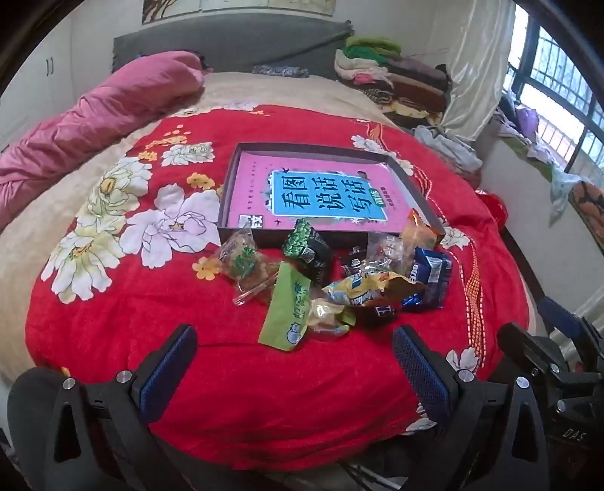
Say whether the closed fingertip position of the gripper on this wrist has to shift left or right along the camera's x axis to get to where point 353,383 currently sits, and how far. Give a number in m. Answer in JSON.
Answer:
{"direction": "right", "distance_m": 0.052}

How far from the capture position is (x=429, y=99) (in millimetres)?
1314

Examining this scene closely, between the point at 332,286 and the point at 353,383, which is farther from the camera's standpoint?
the point at 332,286

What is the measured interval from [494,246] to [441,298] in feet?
0.841

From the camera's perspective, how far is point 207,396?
0.164m

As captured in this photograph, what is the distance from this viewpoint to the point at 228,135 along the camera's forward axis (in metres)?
0.447

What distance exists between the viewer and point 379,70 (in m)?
1.239

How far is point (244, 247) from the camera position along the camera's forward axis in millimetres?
211

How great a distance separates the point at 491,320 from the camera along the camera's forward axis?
9.77 inches

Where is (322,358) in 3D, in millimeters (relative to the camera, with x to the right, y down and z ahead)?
(23, 91, 200)

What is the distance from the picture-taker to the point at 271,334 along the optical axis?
19.5cm

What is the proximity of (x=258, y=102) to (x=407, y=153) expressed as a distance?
0.543 m

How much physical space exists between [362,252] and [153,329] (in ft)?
0.761

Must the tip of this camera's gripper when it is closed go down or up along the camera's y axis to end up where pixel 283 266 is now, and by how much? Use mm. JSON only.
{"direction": "up", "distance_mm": 28}

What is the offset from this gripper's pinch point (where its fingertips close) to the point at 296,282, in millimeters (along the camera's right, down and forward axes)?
(0, -12, 91)

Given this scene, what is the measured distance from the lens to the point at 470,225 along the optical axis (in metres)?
0.376

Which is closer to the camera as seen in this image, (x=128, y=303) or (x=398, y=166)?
(x=128, y=303)

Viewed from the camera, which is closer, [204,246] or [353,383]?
[353,383]

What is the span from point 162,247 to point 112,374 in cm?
15.1

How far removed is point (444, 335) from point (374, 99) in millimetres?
1676

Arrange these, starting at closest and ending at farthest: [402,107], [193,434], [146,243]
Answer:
[193,434] → [146,243] → [402,107]

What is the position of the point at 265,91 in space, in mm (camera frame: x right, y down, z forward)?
(-141, -746, 840)

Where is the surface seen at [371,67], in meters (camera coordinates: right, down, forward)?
(0.552, -1.421, 1.235)

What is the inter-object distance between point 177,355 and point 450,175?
2.059 feet

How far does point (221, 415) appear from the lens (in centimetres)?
16.0

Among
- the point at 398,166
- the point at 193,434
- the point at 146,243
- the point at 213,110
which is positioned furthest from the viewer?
the point at 213,110

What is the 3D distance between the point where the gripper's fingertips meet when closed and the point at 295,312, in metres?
0.075
